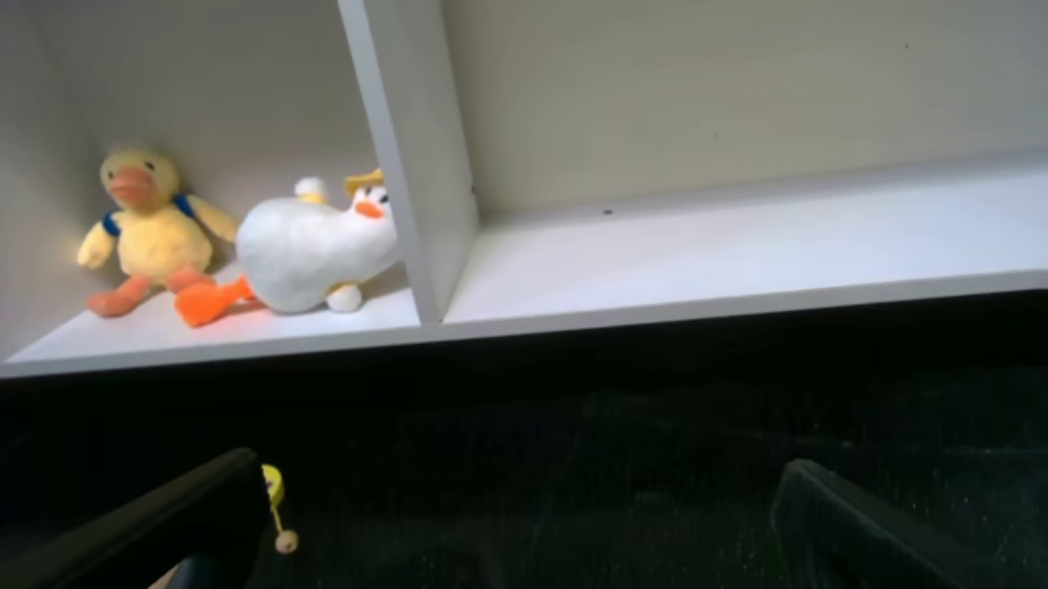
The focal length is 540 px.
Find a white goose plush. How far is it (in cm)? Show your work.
Position in the image: (315, 247)
Endpoints: (277, 198), (290, 310)
Apparent size = sqrt((290 - 277)^2 + (310 - 198)^2) = 113 px
True size: about 7.3 cm
Depth = focal length * true size / apparent size = 540 * 7.3 / 113 = 34.9 cm
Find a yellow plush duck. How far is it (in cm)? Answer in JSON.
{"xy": [154, 231], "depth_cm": 41.5}
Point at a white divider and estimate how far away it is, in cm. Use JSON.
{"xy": [395, 26], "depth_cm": 28.6}
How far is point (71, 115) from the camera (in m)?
0.43
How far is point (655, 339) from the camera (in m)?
0.43
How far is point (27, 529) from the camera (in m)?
0.35
